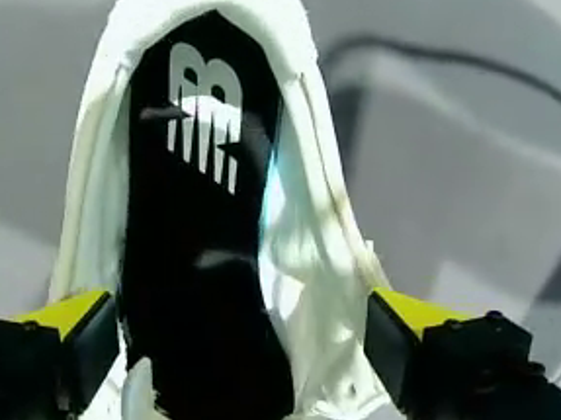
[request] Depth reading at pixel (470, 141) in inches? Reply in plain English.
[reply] 9.5 inches or so.
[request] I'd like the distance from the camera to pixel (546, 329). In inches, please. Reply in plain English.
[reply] The depth is 11.4 inches.
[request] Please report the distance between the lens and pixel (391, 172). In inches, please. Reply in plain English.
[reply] Around 8.9 inches.
